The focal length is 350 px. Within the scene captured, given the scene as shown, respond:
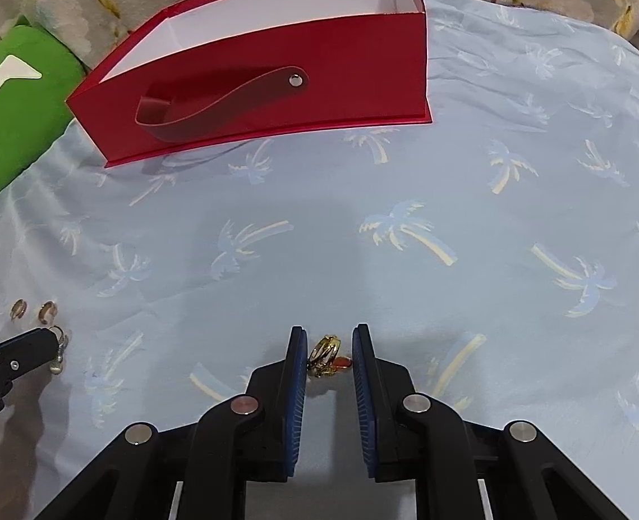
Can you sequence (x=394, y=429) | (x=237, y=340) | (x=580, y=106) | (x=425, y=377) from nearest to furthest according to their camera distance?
(x=394, y=429)
(x=425, y=377)
(x=237, y=340)
(x=580, y=106)

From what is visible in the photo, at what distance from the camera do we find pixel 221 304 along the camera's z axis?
173 millimetres

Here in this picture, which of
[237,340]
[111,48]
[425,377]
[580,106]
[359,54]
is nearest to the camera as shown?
[425,377]

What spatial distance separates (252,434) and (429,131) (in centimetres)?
24.1

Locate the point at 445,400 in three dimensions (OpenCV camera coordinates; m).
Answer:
(0.049, 0.055, 0.123)

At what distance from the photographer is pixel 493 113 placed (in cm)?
24.6

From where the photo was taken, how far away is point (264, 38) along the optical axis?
0.20 m

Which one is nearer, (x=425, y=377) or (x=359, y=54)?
(x=425, y=377)

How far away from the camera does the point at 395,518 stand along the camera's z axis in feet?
0.32

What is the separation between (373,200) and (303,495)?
160mm

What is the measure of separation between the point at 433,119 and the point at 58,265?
32.7 centimetres

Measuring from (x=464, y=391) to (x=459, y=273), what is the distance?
0.06m

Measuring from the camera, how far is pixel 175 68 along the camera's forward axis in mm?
223

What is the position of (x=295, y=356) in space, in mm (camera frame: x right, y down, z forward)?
(-7, 28, 97)

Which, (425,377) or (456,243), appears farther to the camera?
(456,243)

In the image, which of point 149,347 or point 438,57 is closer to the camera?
point 149,347

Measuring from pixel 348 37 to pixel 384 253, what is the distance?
0.484 feet

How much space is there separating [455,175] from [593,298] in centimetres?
11.5

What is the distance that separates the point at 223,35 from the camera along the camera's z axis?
1.346 feet

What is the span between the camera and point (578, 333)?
0.12 metres

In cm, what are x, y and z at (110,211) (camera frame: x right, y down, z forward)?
(-17.6, -3.9, 25.3)

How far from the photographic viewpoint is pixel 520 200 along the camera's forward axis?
0.18m

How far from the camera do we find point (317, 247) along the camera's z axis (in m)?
0.19
